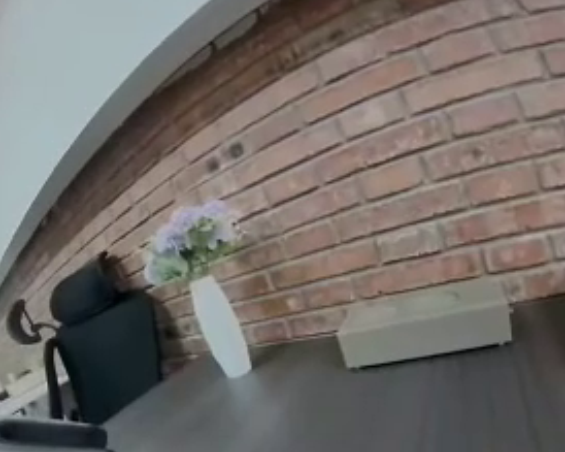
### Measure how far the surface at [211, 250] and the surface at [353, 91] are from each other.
The distance of the surface at [211, 250] from the surface at [353, 91] is about 0.387 metres.

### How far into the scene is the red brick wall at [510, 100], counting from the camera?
From where the picture was taken, the red brick wall at [510, 100] is about 0.454 metres away.

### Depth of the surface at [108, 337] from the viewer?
Seen from the camera, the surface at [108, 337] lies at a depth of 0.871 metres.

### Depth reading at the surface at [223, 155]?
Measured from the camera, the surface at [223, 155] is 0.720 metres away.

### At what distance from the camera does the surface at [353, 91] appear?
The camera sees the surface at [353, 91] at a depth of 0.575 metres.

